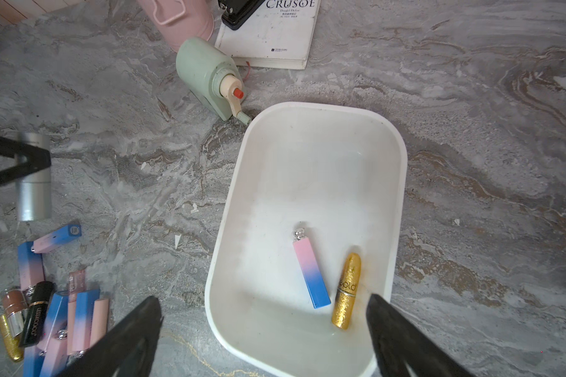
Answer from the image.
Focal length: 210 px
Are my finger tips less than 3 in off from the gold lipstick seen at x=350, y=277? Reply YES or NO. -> NO
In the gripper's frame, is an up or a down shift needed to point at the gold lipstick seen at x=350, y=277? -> down
